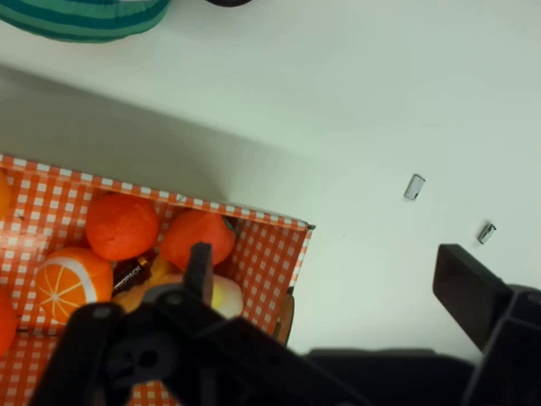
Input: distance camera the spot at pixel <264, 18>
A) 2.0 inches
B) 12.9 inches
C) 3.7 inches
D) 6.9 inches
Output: B)
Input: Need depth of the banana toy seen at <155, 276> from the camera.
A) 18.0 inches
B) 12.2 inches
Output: B)
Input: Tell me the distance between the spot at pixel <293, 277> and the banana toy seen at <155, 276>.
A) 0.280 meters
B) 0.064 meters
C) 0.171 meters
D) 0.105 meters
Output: D)
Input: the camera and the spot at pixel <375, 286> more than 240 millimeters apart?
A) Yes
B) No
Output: A)
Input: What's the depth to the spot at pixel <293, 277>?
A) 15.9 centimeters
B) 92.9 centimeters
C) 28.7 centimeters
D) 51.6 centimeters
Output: C)
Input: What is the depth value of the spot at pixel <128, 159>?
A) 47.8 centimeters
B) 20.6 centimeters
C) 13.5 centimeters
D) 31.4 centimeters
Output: D)
